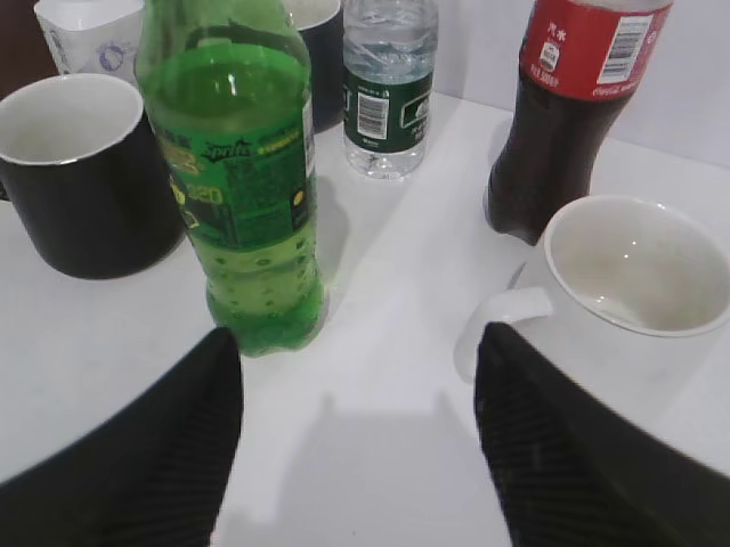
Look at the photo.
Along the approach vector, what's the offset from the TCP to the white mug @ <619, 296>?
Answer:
143 mm
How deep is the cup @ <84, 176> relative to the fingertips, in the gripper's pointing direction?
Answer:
168 mm
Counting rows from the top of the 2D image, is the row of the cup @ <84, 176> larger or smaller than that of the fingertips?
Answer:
Smaller
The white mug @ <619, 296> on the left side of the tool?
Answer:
No
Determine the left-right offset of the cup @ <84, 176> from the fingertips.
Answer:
131 mm to the left
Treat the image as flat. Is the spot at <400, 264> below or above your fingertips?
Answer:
Above
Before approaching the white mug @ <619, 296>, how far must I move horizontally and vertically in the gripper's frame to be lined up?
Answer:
131 mm to the right and 63 mm down
